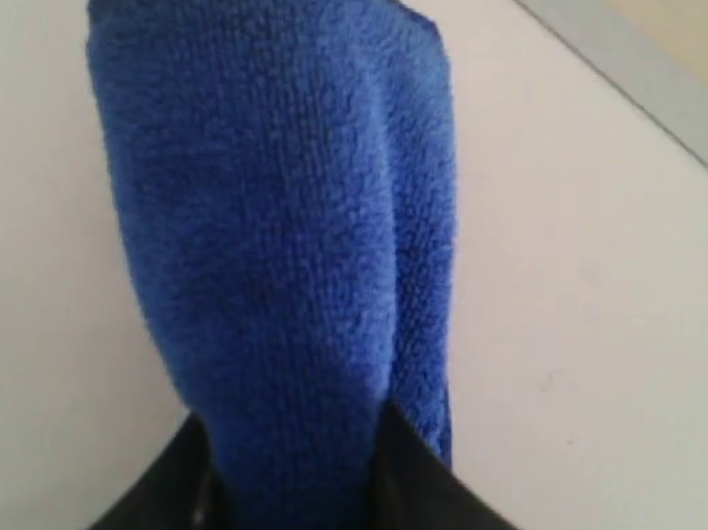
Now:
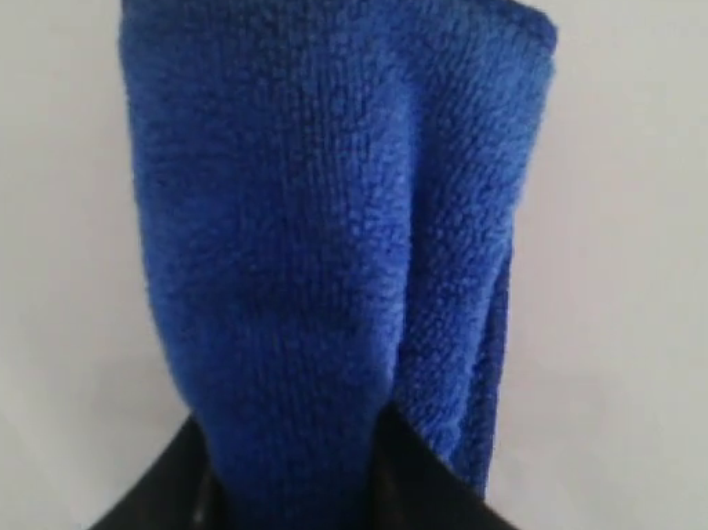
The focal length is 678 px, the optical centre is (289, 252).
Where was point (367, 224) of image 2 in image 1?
moved
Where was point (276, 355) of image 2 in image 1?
moved
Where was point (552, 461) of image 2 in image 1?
out of view
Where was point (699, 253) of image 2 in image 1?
hidden
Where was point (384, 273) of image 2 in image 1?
moved
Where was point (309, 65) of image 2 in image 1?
moved
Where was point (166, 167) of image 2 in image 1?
moved
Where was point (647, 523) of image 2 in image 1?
out of view
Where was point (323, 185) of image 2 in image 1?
moved
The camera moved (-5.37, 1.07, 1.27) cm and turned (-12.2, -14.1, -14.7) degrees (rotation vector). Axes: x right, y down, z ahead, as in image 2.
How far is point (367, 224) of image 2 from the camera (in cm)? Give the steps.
Match in image 1: it moved, so can't triangulate
Depth by eye ≈ 8.7 cm
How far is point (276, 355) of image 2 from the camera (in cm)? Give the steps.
Match in image 1: it moved, so can't triangulate
Depth by eye ≈ 8.6 cm
